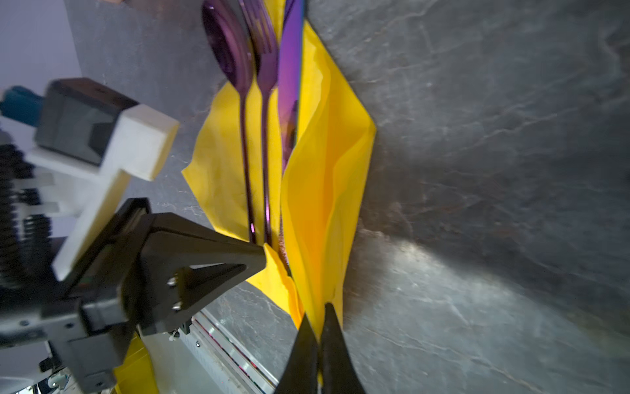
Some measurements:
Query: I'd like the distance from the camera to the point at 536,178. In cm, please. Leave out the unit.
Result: 8.5
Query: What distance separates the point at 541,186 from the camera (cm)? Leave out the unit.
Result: 8.4
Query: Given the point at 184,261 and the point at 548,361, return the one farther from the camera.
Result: point at 184,261
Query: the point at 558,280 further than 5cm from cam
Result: Yes.
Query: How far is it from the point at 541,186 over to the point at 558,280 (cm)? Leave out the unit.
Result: 3.6
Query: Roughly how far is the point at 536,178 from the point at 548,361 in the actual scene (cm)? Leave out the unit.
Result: 7.5
